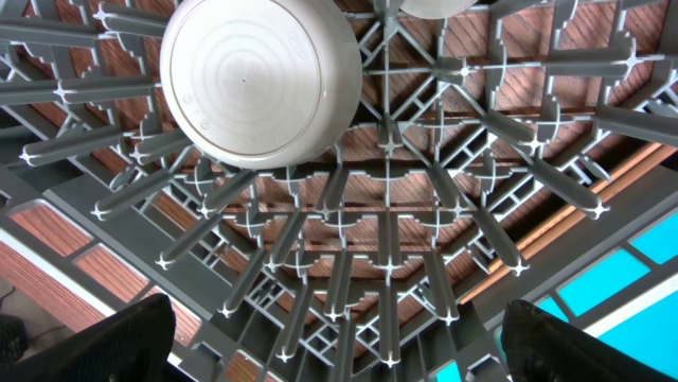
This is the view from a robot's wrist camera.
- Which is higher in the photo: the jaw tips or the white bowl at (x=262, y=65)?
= the white bowl at (x=262, y=65)
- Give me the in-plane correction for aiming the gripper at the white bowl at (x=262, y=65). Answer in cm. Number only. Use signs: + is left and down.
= 3.9, -5.3
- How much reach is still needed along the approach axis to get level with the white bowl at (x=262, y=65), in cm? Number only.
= 11.3
